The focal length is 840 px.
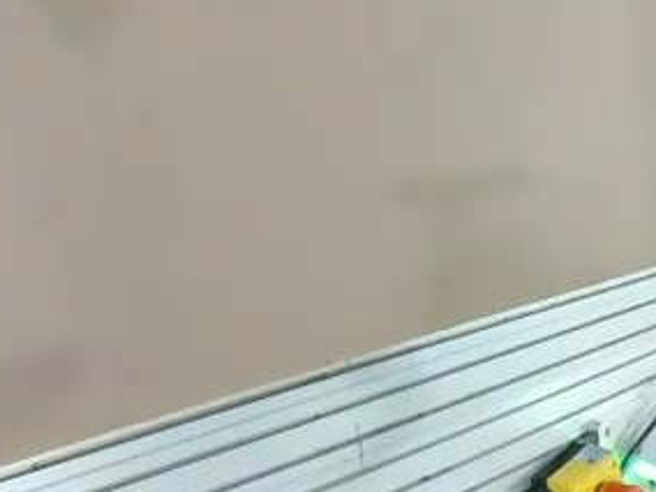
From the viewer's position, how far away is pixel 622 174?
650mm

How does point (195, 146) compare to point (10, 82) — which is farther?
point (195, 146)

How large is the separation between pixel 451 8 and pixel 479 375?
355 millimetres

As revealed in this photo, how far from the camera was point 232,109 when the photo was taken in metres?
0.46

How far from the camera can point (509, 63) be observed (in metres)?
0.57

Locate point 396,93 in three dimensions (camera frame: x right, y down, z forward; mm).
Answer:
(41, -95, 517)

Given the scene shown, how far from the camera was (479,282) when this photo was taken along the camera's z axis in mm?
564

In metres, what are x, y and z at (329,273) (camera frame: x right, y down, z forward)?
(0.001, 0.016, 0.493)

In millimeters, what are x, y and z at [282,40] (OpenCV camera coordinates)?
(-27, -117, 470)

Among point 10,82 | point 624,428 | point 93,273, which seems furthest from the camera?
point 624,428

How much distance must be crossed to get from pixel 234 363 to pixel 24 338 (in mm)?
120

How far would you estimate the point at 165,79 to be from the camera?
0.43m

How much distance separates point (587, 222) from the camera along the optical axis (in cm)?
62.6

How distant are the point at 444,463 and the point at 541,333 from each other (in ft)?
0.54

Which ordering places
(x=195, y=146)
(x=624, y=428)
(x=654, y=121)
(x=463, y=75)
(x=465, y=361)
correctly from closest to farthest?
(x=195, y=146) → (x=463, y=75) → (x=654, y=121) → (x=465, y=361) → (x=624, y=428)

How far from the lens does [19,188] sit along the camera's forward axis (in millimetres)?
391

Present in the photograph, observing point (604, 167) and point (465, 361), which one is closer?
point (604, 167)

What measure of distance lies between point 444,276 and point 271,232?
0.437ft

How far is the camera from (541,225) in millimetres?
595

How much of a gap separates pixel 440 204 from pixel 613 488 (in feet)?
1.30

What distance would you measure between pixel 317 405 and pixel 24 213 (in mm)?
333

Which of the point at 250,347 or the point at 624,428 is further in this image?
the point at 624,428

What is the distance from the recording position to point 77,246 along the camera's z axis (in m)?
0.41
